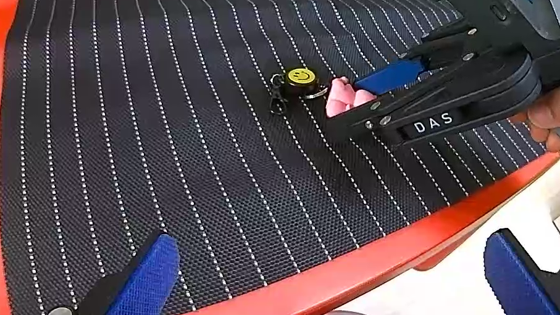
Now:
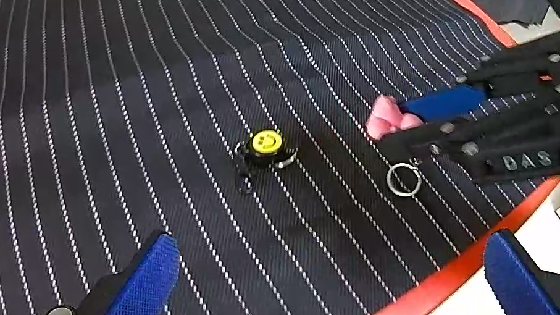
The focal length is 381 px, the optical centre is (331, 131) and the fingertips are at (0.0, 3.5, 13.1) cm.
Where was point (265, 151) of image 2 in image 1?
[299, 82]
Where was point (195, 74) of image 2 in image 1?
[237, 18]
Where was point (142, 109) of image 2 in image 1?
[187, 41]
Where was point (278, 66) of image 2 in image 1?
[312, 22]
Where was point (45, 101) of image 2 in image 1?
[95, 26]
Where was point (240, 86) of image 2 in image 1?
[277, 34]
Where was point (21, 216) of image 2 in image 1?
[59, 121]
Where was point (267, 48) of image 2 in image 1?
[303, 7]
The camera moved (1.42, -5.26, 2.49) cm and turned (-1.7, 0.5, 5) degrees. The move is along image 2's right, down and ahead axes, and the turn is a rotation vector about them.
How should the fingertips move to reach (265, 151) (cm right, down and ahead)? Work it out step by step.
In image 1: (299, 82)
Lens distortion: small
Without the rotation = (299, 82) rotated by (1.7, -0.5, -5) degrees = (291, 74)
Shift in y = 74 − 151 = -77 px
Pixels from centre = 74 − 131 = -57 px
Depth = (focal length × move down − pixels from centre × move ahead) ÷ shift = (381 × (-5.26) − (-57) × 2.49) ÷ (-77) = (-2004.06 − (-141.93)) ÷ (-77) = -1862.13 ÷ (-77) = 24.2 cm
Right of the camera = (x − centre x) × depth ÷ focal length = (265 − 331) × 24.2 ÷ 381 = -4.2 cm
Down from the camera = (y − centre y) × depth ÷ focal length = (151 − 131) × 24.2 ÷ 381 = 1.3 cm
From the fingertips = (right, down, depth) − fingertips = (-4.2, 1.3, 24.2) − (0.0, 3.5, 13.1) = (-4.2, -2.2, 11.1) cm
Between the fingers? no
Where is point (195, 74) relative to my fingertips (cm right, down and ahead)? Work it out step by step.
In image 1: (237, 18)
Lens distortion: small
Without the rotation = (237, 18) rotated by (1.7, -0.5, -5) degrees = (222, 14)
Shift in y = 14 − 74 = -60 px
Pixels from centre = 14 − 131 = -117 px
Depth = (focal length × move down − pixels from centre × move ahead) ÷ shift = (381 × (-5.26) − (-117) × 2.49) ÷ (-60) = (-2004.06 − (-291.33)) ÷ (-60) = -1712.73 ÷ (-60) = 28.5 cm
Right of the camera ≈ -10.7 cm
Down from the camera ≈ -4.5 cm
From the fingertips = (right, down, depth) − fingertips = (-10.7, -4.5, 28.5) − (0.0, 3.5, 13.1) = (-10.7, -8.0, 15.4) cm
Between the fingers? no
